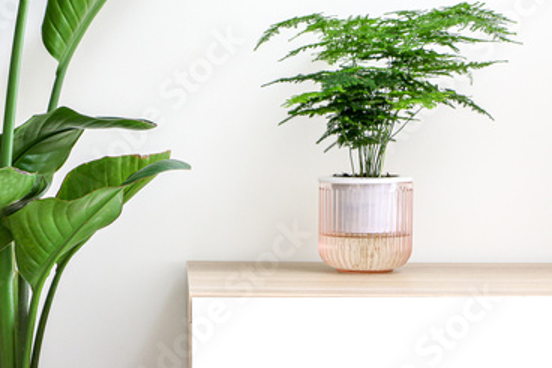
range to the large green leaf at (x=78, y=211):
4.6 feet
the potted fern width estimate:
1.3 feet
